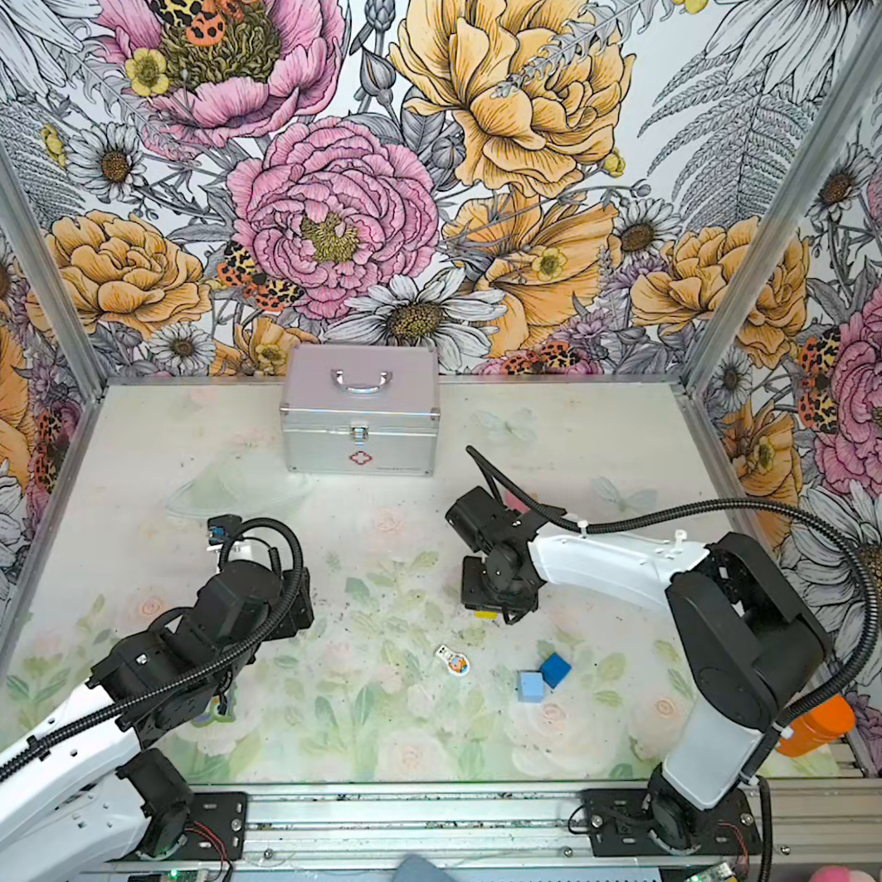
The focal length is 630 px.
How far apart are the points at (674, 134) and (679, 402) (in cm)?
51.7
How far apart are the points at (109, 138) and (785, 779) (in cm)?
127.3
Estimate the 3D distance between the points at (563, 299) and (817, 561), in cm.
57.4
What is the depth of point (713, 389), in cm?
123.0
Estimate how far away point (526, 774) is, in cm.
79.8
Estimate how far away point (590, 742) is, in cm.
82.1
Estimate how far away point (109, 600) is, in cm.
94.6
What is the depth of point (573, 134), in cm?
91.6
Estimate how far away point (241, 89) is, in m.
0.866
